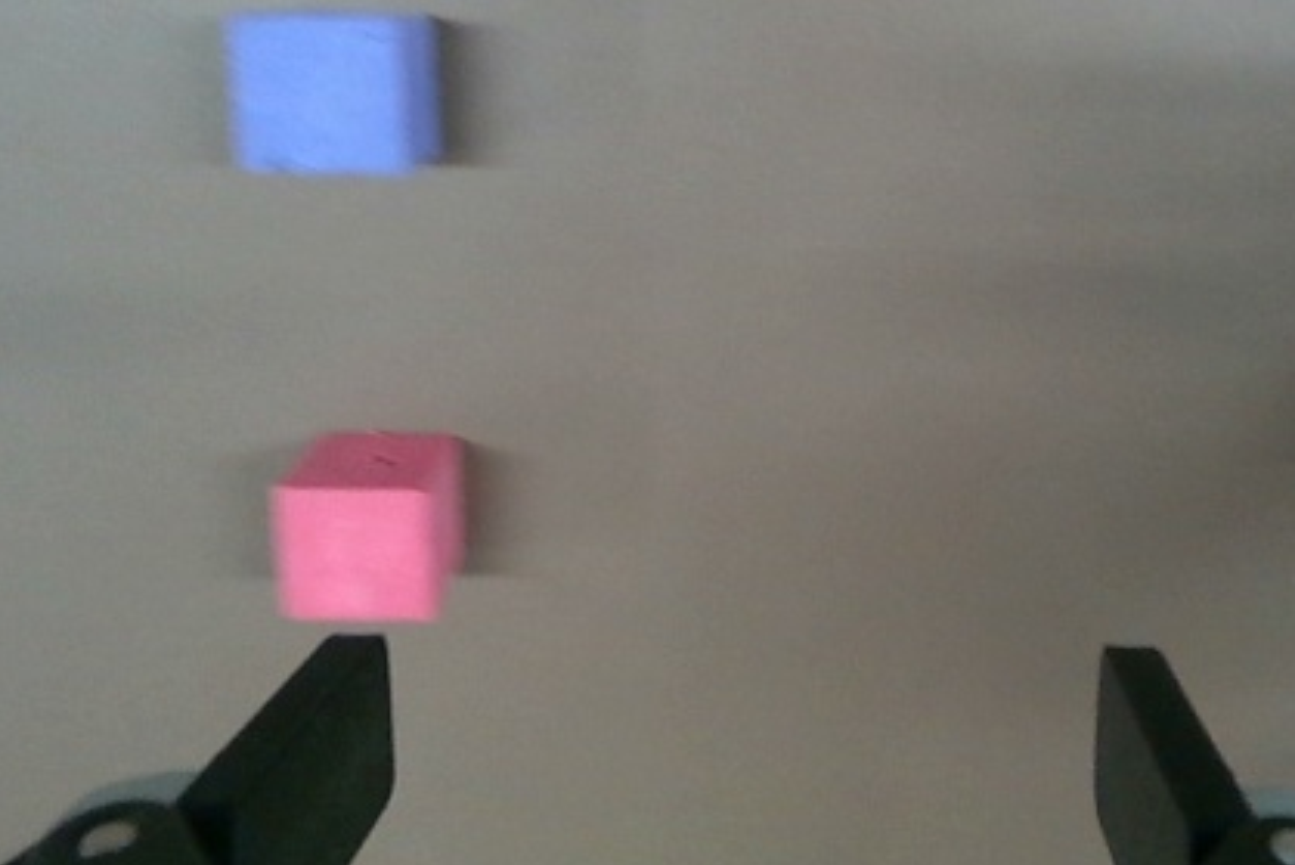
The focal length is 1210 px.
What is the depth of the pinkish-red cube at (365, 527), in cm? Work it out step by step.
Actual size ≈ 7.8 cm
Edge pixels: (274, 527), (463, 527)
Size in the image = 463 - 274 = 189 px
Depth = focal length · actual size / size in the image = 1210 · 7.8 / 189 = 49.9 cm
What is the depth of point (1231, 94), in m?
0.539
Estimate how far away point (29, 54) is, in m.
0.488
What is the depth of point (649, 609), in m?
0.572
